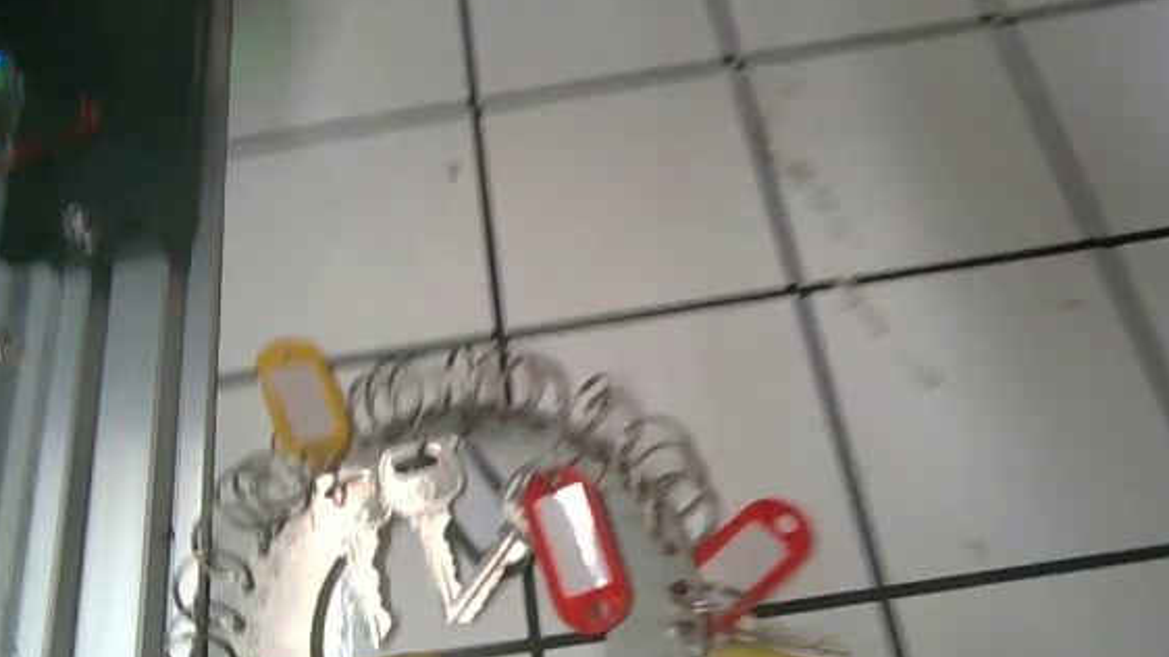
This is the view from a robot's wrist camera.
Teleop here, how wide is the yellow tag located at (300, 391) so I can set the jaws, in cm?
Answer: 2.4 cm
Compute the depth of the yellow tag located at (300, 391) in camera coordinates. [cm]
Answer: 27.3 cm
I'm wondering how far the silver key located at (421, 475) is from the yellow tag located at (300, 391). [cm]
Answer: 5.2 cm
So how far away from us is the silver key located at (421, 475) in this picture, in cm?
Answer: 25.8 cm
